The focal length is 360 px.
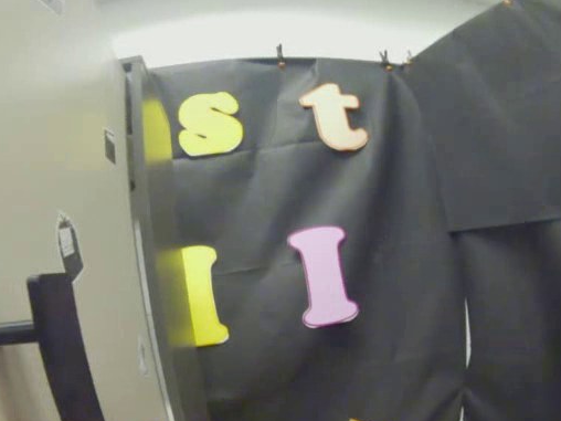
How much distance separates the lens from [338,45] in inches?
54.75

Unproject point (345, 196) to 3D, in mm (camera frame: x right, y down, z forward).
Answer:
(210, -59, 1154)

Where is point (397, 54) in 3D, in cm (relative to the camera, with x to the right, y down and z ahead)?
(51.8, -81.3, 138.3)

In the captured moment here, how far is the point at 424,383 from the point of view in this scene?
3.125 feet

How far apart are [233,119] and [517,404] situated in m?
1.416

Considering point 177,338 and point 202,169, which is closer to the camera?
point 177,338

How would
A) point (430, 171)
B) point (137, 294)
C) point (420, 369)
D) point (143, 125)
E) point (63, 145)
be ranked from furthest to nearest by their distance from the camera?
point (430, 171) → point (420, 369) → point (143, 125) → point (137, 294) → point (63, 145)

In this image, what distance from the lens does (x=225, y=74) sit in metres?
1.289

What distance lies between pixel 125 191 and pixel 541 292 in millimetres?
1022

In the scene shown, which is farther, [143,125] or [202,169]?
[202,169]

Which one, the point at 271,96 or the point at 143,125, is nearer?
the point at 143,125

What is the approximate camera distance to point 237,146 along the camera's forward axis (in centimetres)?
119.8

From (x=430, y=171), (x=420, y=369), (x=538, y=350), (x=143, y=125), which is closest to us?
(x=143, y=125)

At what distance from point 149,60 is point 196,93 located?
305 mm

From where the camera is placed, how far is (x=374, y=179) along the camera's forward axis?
3.840 feet

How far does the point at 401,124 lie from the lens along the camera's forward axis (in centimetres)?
125.2

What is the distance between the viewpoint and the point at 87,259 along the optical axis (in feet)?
0.906

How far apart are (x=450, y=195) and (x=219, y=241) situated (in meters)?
0.782

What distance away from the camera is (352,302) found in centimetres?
102.4

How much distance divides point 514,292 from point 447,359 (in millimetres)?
342

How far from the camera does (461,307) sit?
103.2 cm

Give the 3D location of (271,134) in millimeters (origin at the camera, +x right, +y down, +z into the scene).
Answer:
(-27, -306, 1227)

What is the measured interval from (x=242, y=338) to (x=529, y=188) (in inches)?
38.03
